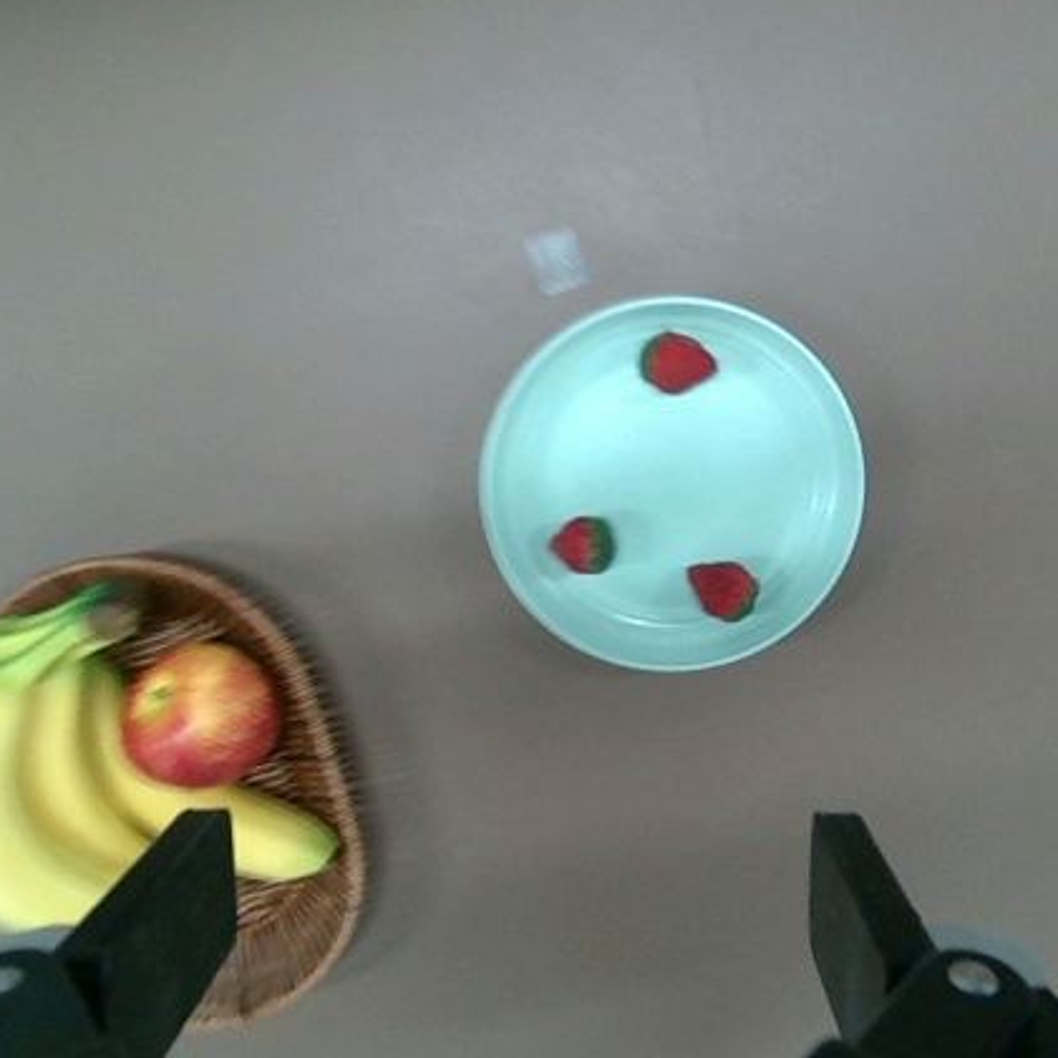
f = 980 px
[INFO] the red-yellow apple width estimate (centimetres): 7.8
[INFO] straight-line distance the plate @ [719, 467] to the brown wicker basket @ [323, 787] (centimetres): 28.3
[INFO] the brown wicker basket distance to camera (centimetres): 54.4
